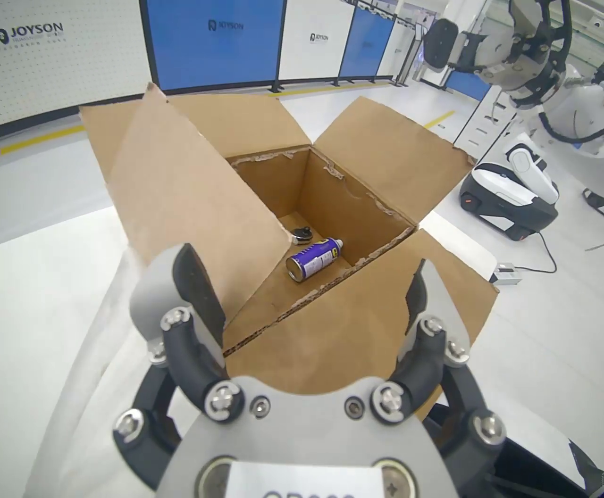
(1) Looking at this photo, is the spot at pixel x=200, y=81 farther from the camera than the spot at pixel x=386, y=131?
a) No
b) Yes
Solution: b) Yes
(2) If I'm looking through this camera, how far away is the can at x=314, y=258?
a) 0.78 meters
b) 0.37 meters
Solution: b) 0.37 meters
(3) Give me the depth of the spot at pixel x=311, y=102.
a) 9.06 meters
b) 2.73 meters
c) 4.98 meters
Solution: b) 2.73 meters
